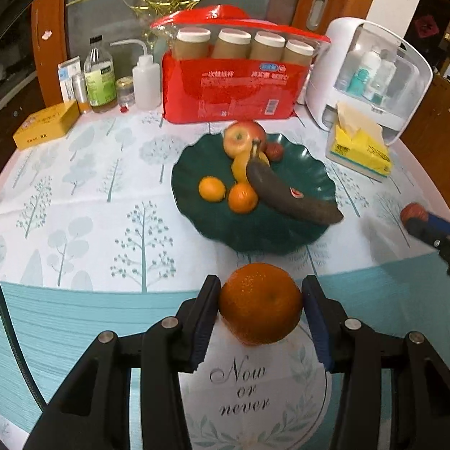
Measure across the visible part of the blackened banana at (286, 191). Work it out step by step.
Real size ≈ 12.8 cm
Edge pixels: (248, 161), (327, 224)
Apparent size = √((327 − 248)² + (224 − 161)²) = 101 px
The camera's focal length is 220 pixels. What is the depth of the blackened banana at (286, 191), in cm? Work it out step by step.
Depth = focal length × real size ÷ apparent size = 220 × 12.8 ÷ 101 = 27.9 cm
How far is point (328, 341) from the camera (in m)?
0.070
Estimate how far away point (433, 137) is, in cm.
139.5
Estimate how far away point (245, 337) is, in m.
0.105
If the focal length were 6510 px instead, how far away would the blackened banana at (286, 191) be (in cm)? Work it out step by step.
Depth = focal length × real size ÷ apparent size = 6510 × 12.8 ÷ 101 = 825.0 cm
